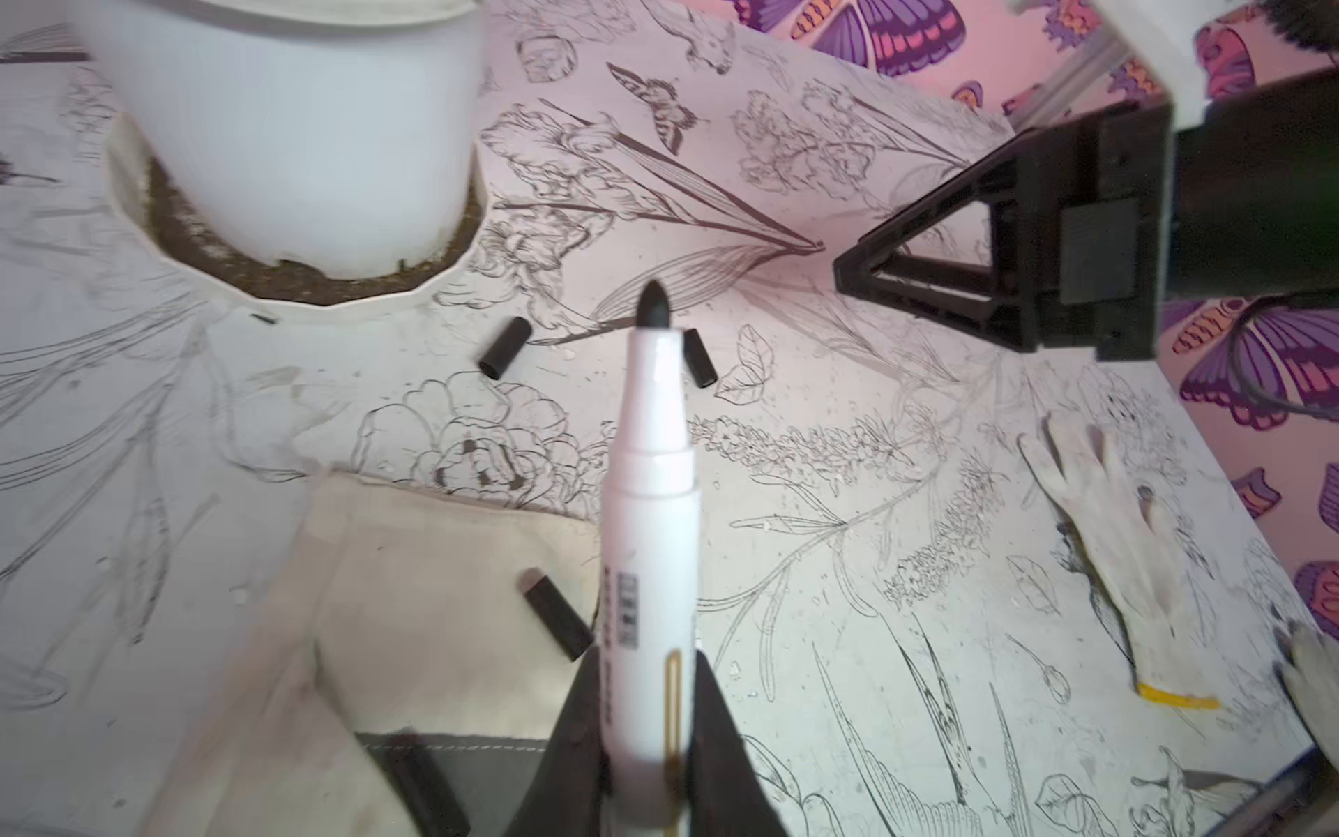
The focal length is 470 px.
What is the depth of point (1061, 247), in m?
0.14
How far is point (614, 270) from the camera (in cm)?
30.9
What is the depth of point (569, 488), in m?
0.24
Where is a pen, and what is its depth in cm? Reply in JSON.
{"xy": [648, 508], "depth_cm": 5.8}
